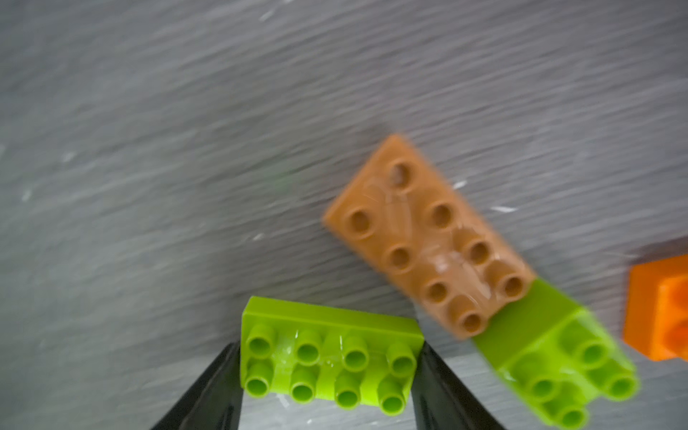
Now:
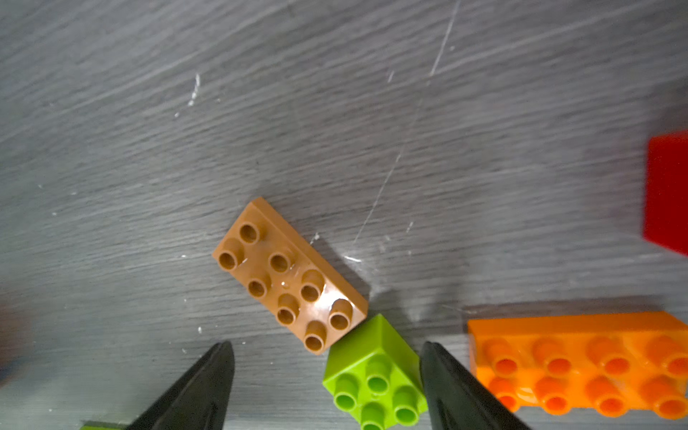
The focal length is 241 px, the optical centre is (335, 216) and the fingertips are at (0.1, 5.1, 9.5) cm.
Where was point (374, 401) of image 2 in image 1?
[566, 381]
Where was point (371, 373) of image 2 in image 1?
[575, 346]
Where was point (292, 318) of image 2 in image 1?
[446, 293]
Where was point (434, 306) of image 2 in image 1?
[595, 254]
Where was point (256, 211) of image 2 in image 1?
[400, 149]
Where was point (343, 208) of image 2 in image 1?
[500, 140]
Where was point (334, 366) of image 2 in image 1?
[507, 346]
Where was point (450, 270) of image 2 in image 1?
[619, 207]
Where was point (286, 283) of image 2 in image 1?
[440, 245]
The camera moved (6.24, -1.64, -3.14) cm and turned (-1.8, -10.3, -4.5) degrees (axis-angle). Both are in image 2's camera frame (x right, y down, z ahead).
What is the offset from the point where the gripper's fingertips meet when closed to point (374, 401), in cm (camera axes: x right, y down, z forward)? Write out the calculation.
Same point in image 1: (566, 381)
Lens distortion: small
Without the rotation = (566, 381) rotated by (1.8, 10.3, 4.5) degrees = (642, 427)
Parallax in x = 642 − 374 = 268 px
Pixels from centre = 642 − 335 = 307 px
Depth = (focal length × move right − pixels from centre × move ahead) ÷ parallax = (241 × 6.24 − 307 × (-3.14)) ÷ 268 = (1503.84 − (-963.98)) ÷ 268 = 2467.82 ÷ 268 = 9.2 cm
Right of the camera ≈ 1.5 cm
Down from the camera ≈ 6.6 cm
Offset = (right, down, depth) − fingertips = (1.5, 6.6, 9.2) − (0.1, 5.1, 9.5) = (1.4, 1.5, -0.3) cm
Between the fingers? maybe
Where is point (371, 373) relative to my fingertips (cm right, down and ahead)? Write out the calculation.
Same point in image 1: (575, 346)
Lens distortion: small
Without the rotation = (575, 346) rotated by (1.8, 10.3, 4.5) degrees = (660, 389)
Parallax in x = 660 − 371 = 289 px
Pixels from centre = 660 − 335 = 325 px
Depth = (focal length × move right − pixels from centre × move ahead) ÷ parallax = (241 × 6.24 − 325 × (-3.14)) ÷ 289 = (1503.84 − (-1020.5)) ÷ 289 = 2524.34 ÷ 289 = 8.7 cm
Right of the camera ≈ 1.3 cm
Down from the camera ≈ 5.3 cm
Offset = (right, down, depth) − fingertips = (1.3, 5.3, 8.7) − (0.1, 5.1, 9.5) = (1.2, 0.2, -0.8) cm
Between the fingers? yes
